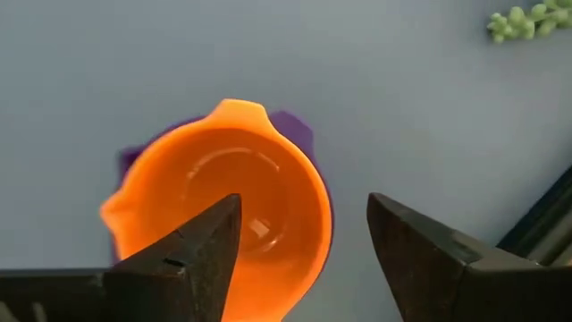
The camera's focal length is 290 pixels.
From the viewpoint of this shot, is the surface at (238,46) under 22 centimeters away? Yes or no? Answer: yes
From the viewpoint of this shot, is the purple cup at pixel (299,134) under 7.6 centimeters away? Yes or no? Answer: no
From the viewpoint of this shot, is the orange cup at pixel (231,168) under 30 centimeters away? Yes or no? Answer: yes
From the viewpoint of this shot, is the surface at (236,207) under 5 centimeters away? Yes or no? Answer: no
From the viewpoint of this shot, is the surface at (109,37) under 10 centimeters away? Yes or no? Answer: no
